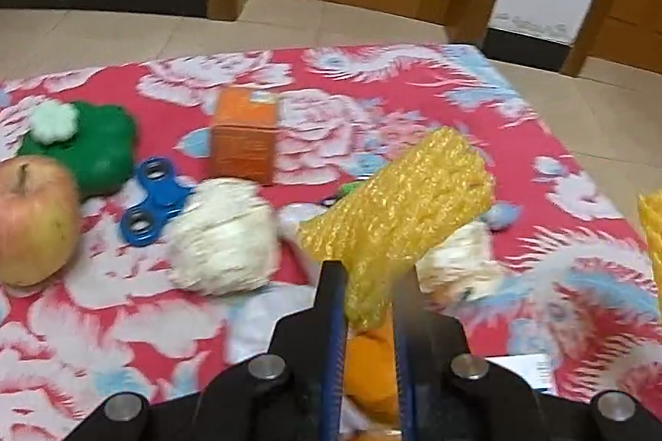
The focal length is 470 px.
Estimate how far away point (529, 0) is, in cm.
153.8
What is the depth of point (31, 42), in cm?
129.7
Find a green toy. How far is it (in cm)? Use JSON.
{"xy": [101, 147], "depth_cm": 27.8}
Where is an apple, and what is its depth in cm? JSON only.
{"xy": [24, 220], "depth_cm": 19.0}
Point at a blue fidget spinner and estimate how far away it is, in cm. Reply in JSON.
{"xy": [143, 223], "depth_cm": 26.9}
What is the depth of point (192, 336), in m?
0.23
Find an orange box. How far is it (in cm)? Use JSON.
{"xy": [246, 116], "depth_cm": 28.6}
